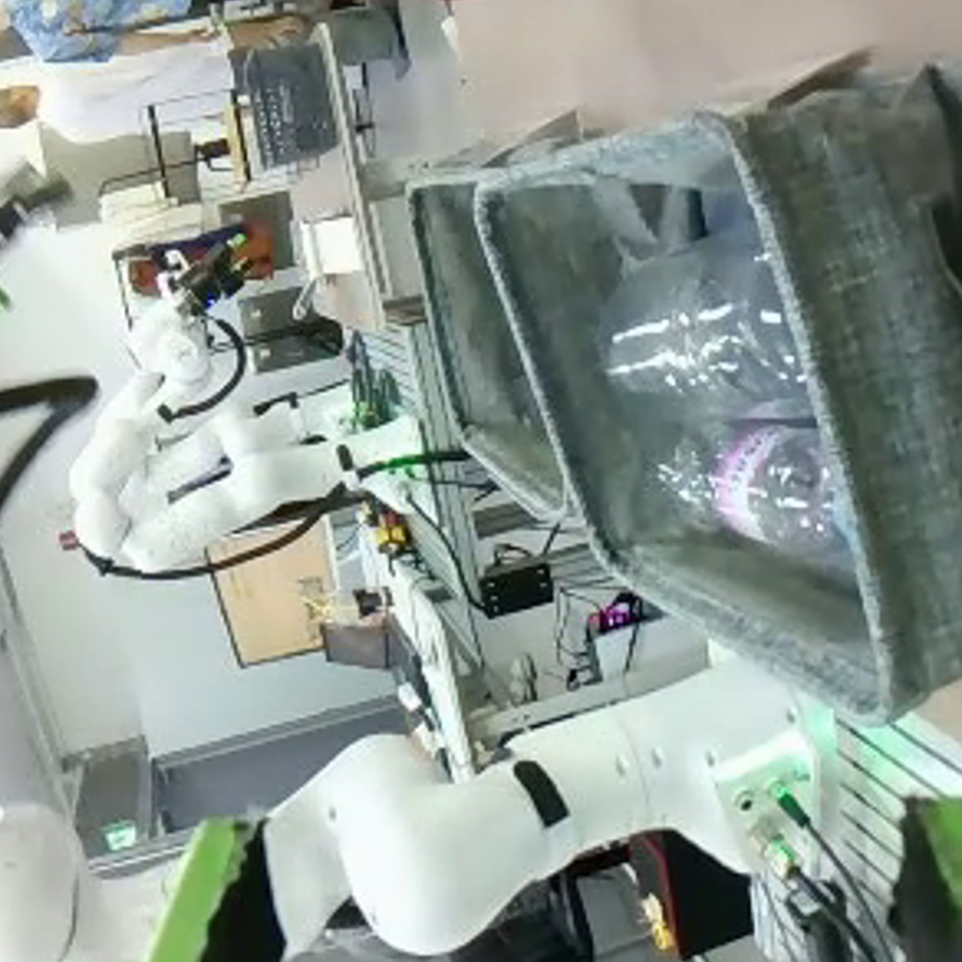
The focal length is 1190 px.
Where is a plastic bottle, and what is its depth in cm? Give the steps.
Pixel: (700, 337)
Edges: (694, 246), (709, 413)
Size in the image = √((709 - 694)² + (413 - 246)²) = 168 px
Actual size ≈ 8.1 cm
Depth = focal length × actual size / size in the image = 1190 × 8.1 / 168 = 57.4 cm
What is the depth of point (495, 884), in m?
0.90
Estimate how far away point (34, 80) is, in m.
5.00
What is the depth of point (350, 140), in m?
2.16
